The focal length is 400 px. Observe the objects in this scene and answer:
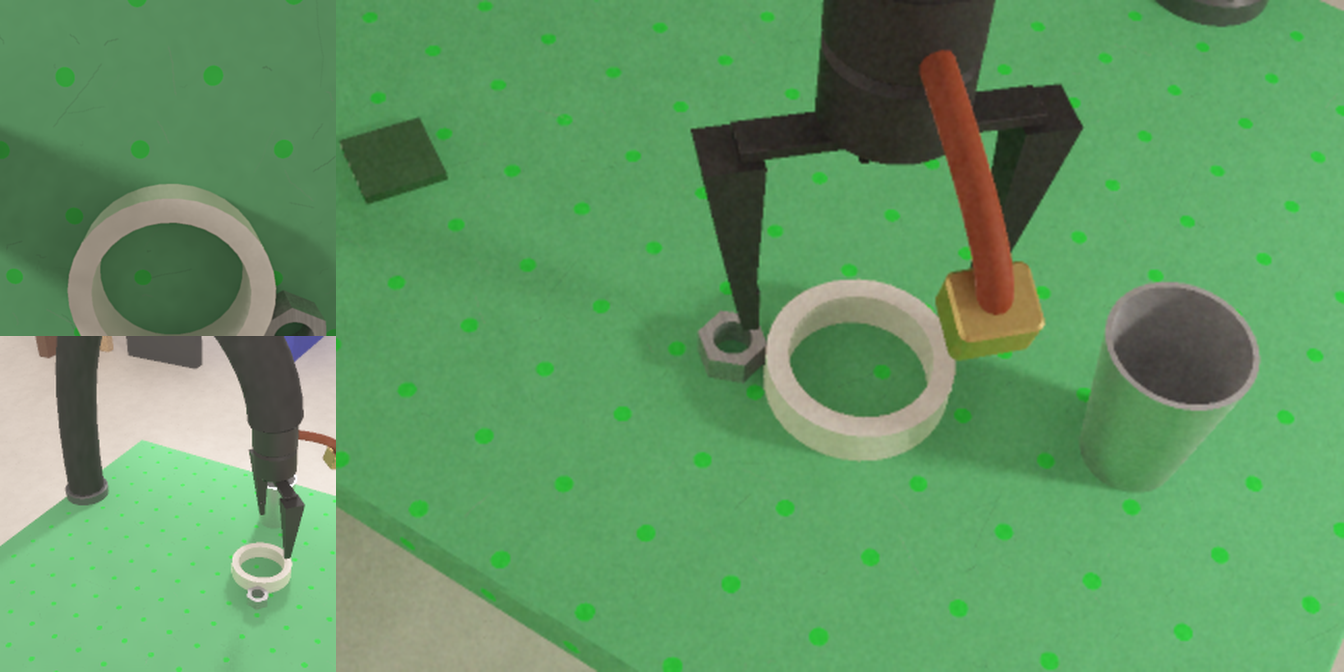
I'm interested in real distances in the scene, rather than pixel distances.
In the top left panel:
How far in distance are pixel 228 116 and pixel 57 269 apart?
0.394 ft

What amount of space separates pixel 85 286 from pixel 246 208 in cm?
8.8

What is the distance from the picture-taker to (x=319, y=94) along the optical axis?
192 mm

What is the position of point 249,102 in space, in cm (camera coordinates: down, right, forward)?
(-3.1, 3.8, 19.3)

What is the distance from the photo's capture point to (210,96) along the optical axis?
0.19 meters

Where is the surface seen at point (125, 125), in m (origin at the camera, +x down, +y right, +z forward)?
(-0.021, -0.021, 0.196)

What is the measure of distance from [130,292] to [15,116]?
109mm

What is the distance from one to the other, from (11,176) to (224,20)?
0.418 feet

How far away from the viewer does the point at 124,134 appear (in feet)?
0.65

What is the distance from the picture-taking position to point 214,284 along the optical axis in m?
0.21

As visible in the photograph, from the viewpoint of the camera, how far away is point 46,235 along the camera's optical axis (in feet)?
0.69

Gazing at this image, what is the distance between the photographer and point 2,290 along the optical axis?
0.714 ft

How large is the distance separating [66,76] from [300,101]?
11.1 cm

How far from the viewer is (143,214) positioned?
18.1 centimetres

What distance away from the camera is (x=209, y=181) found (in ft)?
0.66

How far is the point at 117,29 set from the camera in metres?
0.19

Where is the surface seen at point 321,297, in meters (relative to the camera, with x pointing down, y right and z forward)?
(0.069, 0.082, 0.217)
